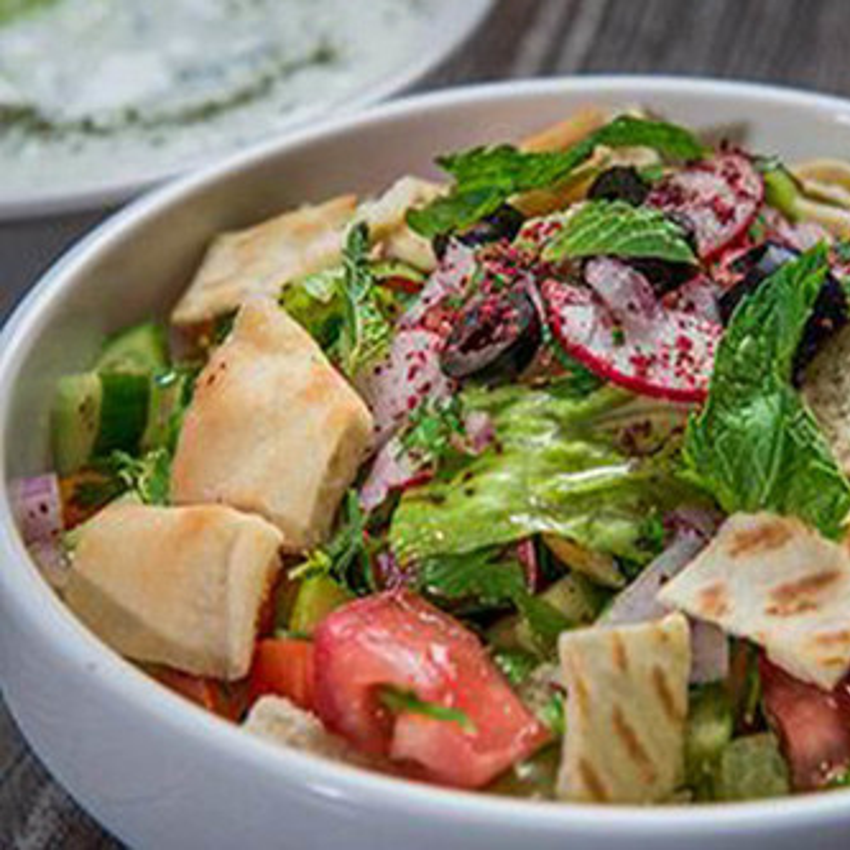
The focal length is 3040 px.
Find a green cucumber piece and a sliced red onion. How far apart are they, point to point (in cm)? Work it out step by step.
Green cucumber piece: at (705, 736), depth ≈ 50.7 cm
Sliced red onion: at (649, 608), depth ≈ 52.0 cm
Offset across the image ≈ 2.2 cm
Depth offset = 52.0 - 50.7 = 1.3 cm
Total distance = √(offset across the image² + depth offset²) = √(2.2² + 1.3²) = 2.6 cm
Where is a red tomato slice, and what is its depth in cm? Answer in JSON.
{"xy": [430, 677], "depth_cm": 50.5}
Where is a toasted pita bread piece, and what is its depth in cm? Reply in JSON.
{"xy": [800, 588], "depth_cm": 51.6}
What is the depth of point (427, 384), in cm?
55.6
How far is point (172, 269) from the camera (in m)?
0.638
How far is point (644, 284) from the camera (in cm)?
56.3
